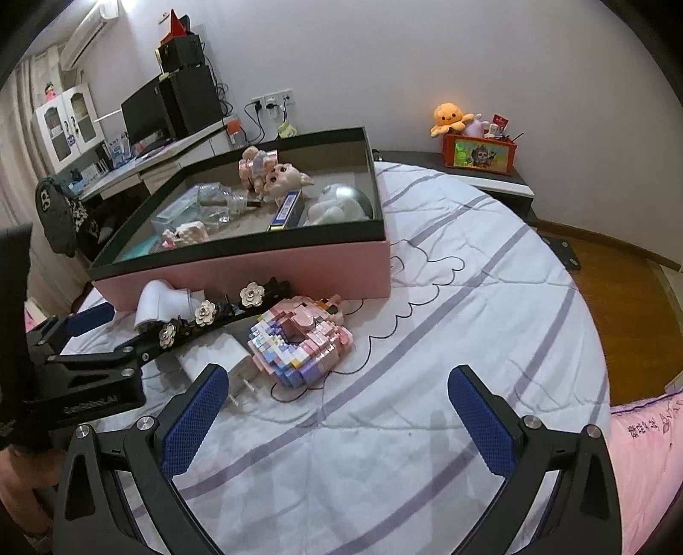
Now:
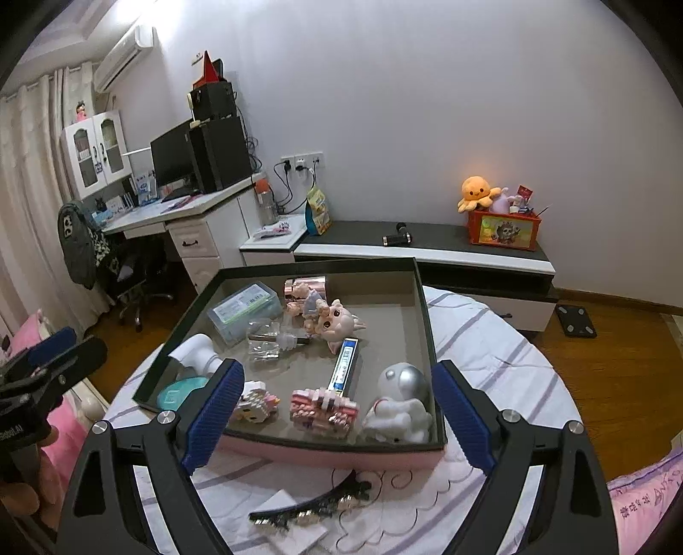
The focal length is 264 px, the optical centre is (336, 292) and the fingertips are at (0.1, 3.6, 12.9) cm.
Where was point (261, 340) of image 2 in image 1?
[213, 205]
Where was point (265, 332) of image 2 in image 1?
[217, 198]
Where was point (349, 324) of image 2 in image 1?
[296, 179]
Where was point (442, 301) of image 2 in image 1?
[397, 167]
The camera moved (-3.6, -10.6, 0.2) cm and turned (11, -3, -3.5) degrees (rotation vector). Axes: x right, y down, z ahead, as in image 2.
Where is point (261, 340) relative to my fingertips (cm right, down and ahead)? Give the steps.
Match in image 1: (213, 205)
Lens distortion: too large to triangulate
Depth ≈ 28.1 cm
Right of the camera ≈ -8.2 cm
Down from the camera ≈ 5.2 cm
From the fingertips = (right, down, depth) - fingertips = (-8.2, 5.2, 28.1) - (0.1, 3.6, 12.9) = (-8.3, 1.6, 15.2) cm
Between the fingers? no
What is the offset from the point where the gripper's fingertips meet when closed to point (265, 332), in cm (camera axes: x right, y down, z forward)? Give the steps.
Match in image 1: (217, 198)
Lens distortion: too large to triangulate
Depth ≈ 28.6 cm
Right of the camera ≈ -7.9 cm
Down from the camera ≈ 4.4 cm
From the fingertips = (right, down, depth) - fingertips = (-7.9, 4.4, 28.6) - (0.1, 3.6, 12.9) = (-8.0, 0.8, 15.7) cm
Between the fingers? no
